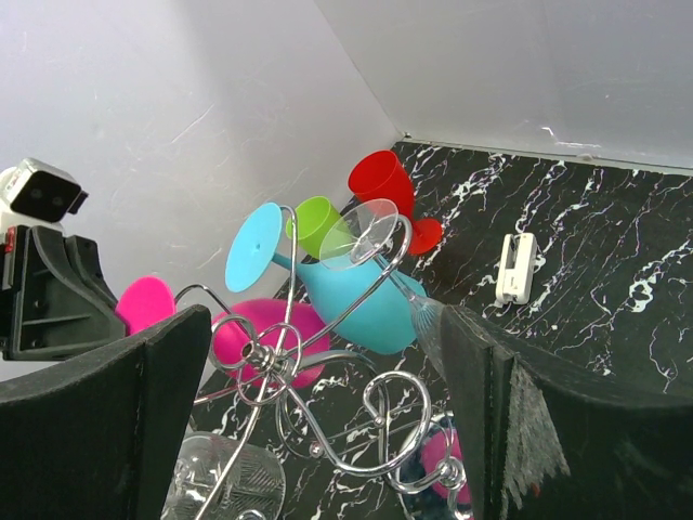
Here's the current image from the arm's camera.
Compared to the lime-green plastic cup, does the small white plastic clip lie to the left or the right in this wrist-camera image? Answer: Right
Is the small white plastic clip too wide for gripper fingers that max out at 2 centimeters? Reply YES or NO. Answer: YES
